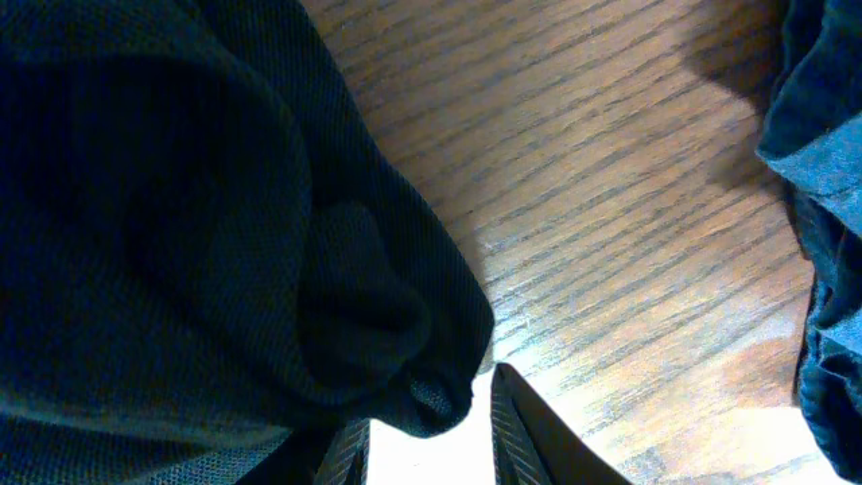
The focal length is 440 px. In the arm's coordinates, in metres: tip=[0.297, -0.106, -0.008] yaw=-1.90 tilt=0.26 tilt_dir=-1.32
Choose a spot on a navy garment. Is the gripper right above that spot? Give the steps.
Navy garment: at (810, 148)
Going straight down, the gripper lands at: (426, 401)
Error right in the picture ≈ 0.056 m
Error up in the picture ≈ 0.055 m
Picture right, in the arm's axes = (cos(yaw), sin(yaw)) = (cos(-1.90), sin(-1.90)) = (-0.323, -0.946)
Picture up, in the arm's axes = (-sin(yaw), cos(yaw)) = (0.946, -0.323)
Move = error right × picture right + error up × picture up = 0.056 × (-0.323, -0.946) + 0.055 × (0.946, -0.323) = (0.034, -0.071) m
Target = tip + move = (0.297, -0.106) + (0.034, -0.071) = (0.331, -0.177) m
Distance to move = √(0.034² + (-0.071)²) = 0.079 m
Lined up (within 0.02 m)? 0.079 ≥ 0.02, so no
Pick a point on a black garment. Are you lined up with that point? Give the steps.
Black garment: at (244, 302)
Going straight down, the gripper lands at: (426, 401)
Error right in the picture ≈ -0.032 m
Error up in the picture ≈ 0.032 m
Picture right, in the arm's axes = (cos(yaw), sin(yaw)) = (cos(-1.90), sin(-1.90)) = (-0.323, -0.946)
Picture up, in the arm's axes = (-sin(yaw), cos(yaw)) = (0.946, -0.323)
Move = error right × picture right + error up × picture up = -0.032 × (-0.323, -0.946) + 0.032 × (0.946, -0.323) = (0.041, 0.020) m
Target = tip + move = (0.297, -0.106) + (0.041, 0.020) = (0.338, -0.086) m
Distance to move = √(0.041² + 0.020²) = 0.046 m
Lined up (within 0.02 m)? 0.046 ≥ 0.02, so no
